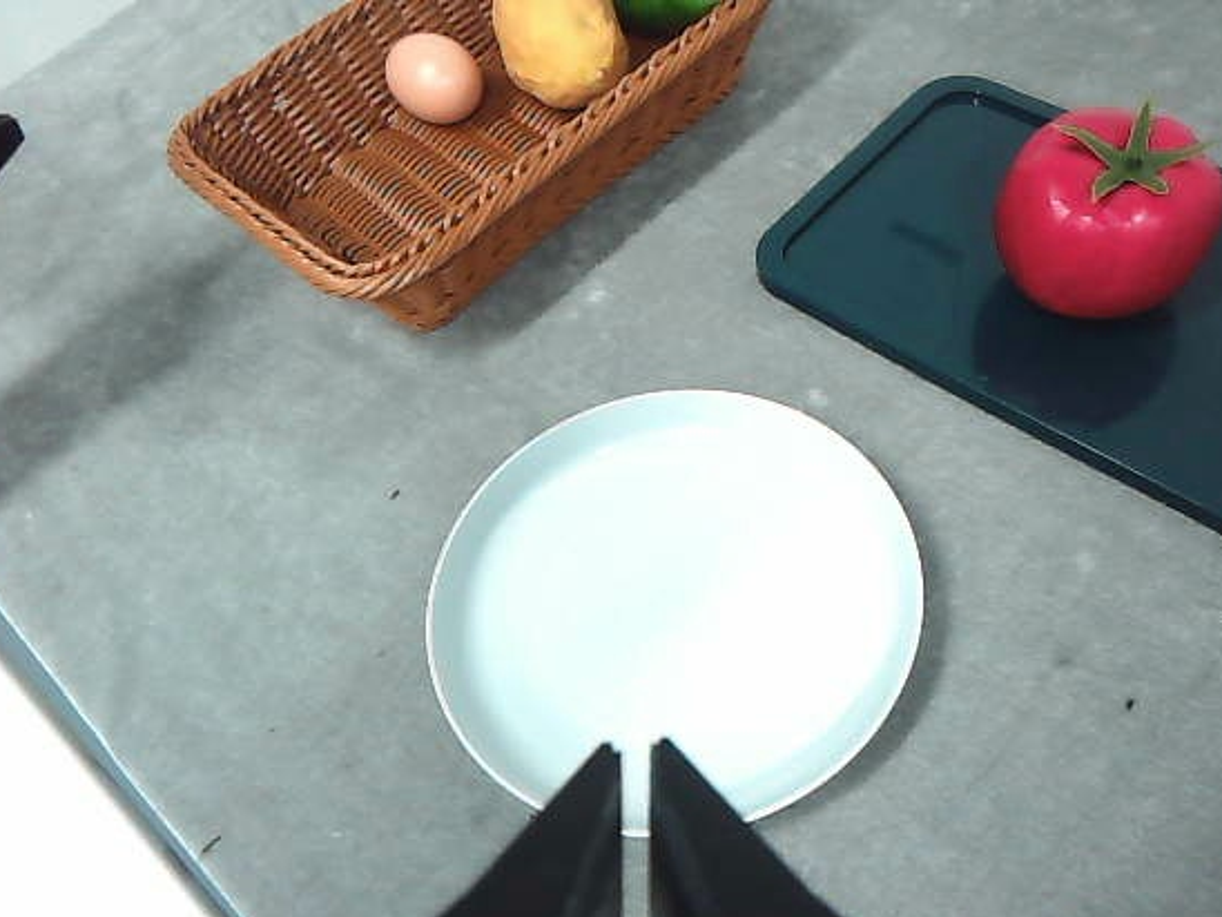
Numbering them 1 and 2 from the right in this photo, which gets number 1, the glossy red tomato near (x=1111, y=201) or the egg near (x=431, y=72)?
the glossy red tomato
Which direction of camera yaw, left or right, would take the black tray near (x=1196, y=400) farther from the middle of the image?
left
If the image were flipped left-to-right, on which side of the egg near (x=431, y=72) would the glossy red tomato near (x=1111, y=201) be, left or right?
left
